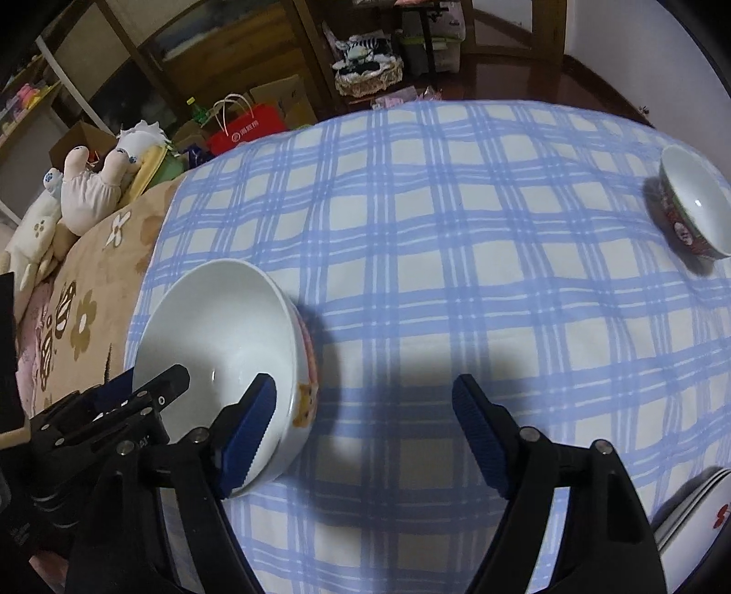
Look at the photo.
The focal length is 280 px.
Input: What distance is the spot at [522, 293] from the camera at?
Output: 150 mm
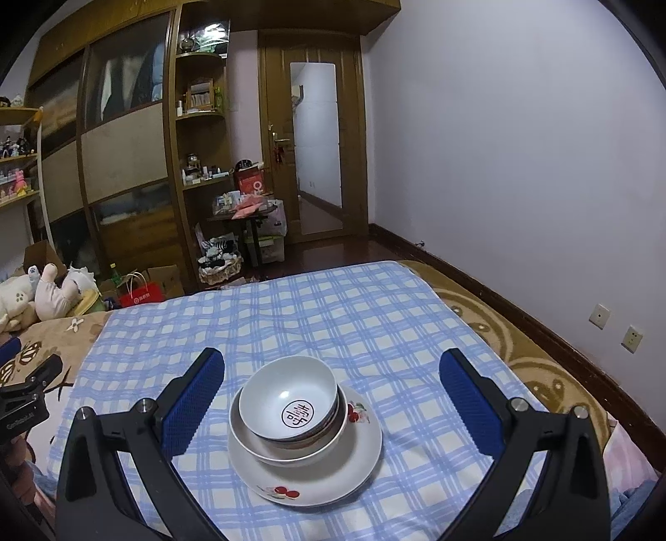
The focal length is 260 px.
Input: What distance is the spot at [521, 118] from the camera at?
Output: 758 mm
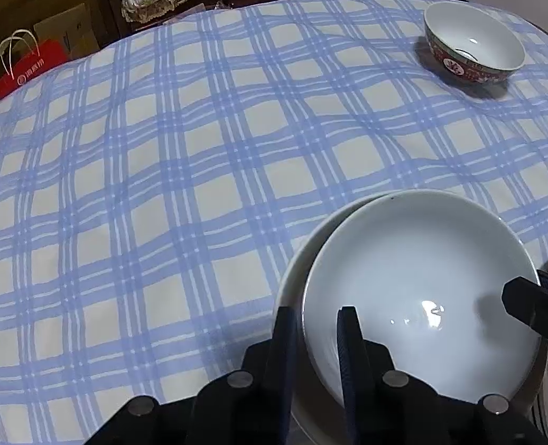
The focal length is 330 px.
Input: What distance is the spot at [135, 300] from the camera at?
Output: 188 mm
